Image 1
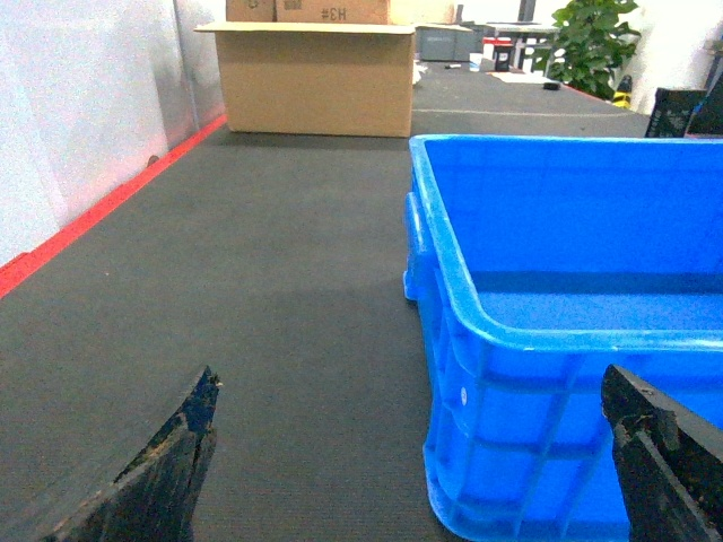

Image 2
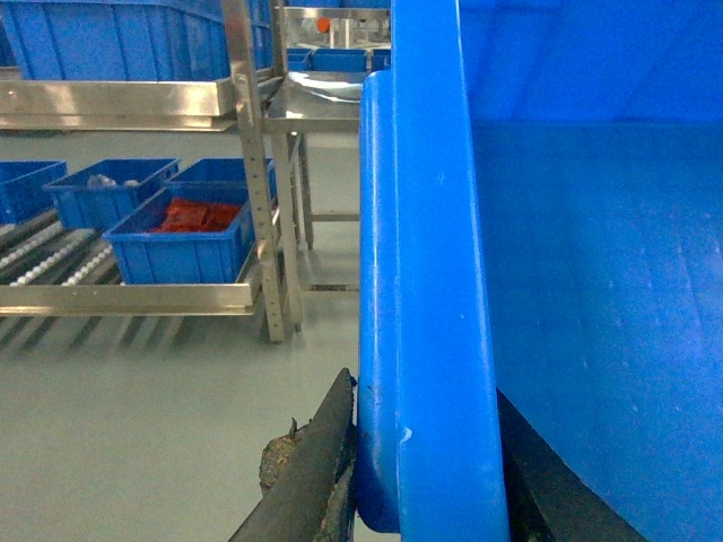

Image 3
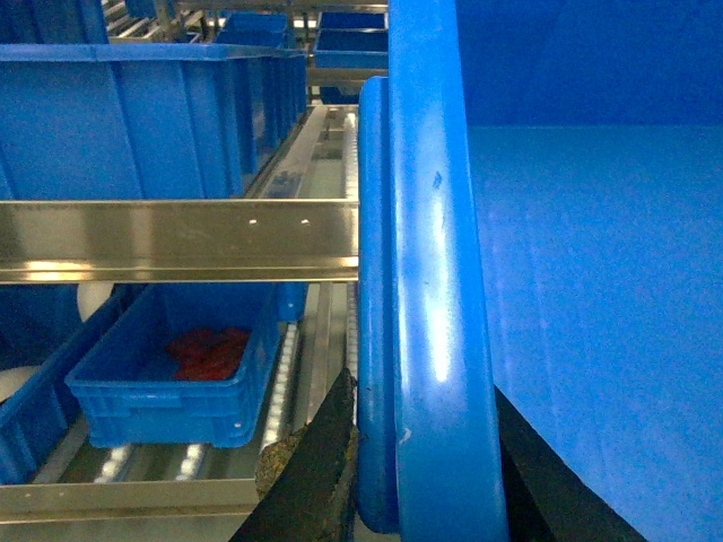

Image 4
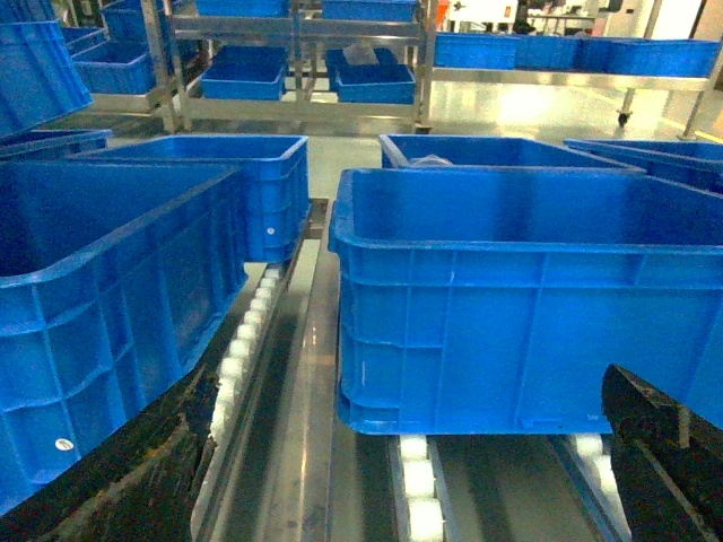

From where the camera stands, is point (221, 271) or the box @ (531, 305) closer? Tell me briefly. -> The box @ (531, 305), it seems.
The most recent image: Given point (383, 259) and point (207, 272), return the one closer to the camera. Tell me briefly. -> That would be point (383, 259).
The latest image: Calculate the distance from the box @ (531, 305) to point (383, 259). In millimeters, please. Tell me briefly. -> Around 107 millimeters.
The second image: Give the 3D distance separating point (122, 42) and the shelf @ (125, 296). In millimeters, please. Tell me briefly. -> Estimated: 675 millimeters.
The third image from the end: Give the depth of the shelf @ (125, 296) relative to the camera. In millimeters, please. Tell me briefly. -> Somewhere near 1300 millimeters.
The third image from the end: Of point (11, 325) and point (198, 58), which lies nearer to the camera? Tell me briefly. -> The closer one is point (198, 58).
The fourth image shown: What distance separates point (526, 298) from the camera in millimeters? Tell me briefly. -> 311 millimeters.
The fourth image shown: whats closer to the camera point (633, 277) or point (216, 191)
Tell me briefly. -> Point (633, 277), I think.
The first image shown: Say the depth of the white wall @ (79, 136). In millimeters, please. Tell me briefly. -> Maybe 739 millimeters.
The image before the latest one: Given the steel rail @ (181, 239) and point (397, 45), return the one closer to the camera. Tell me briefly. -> Going with point (397, 45).
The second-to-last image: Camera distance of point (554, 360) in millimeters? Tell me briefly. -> Somewhere near 231 millimeters.
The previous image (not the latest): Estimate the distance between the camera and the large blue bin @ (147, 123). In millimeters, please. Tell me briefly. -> I'd estimate 458 millimeters.
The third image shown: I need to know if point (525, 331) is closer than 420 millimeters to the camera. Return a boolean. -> true
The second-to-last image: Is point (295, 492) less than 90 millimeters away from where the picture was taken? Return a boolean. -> true
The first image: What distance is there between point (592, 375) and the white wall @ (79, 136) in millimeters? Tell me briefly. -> My estimate is 834 millimeters.
